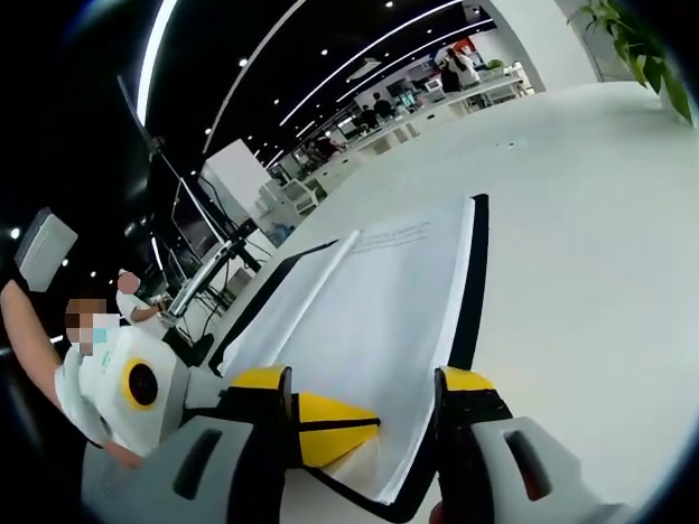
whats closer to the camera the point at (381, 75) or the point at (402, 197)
the point at (402, 197)
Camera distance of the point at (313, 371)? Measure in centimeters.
18.7 cm
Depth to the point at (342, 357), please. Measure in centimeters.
18.0 cm
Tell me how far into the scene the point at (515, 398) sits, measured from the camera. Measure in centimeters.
8.5 cm
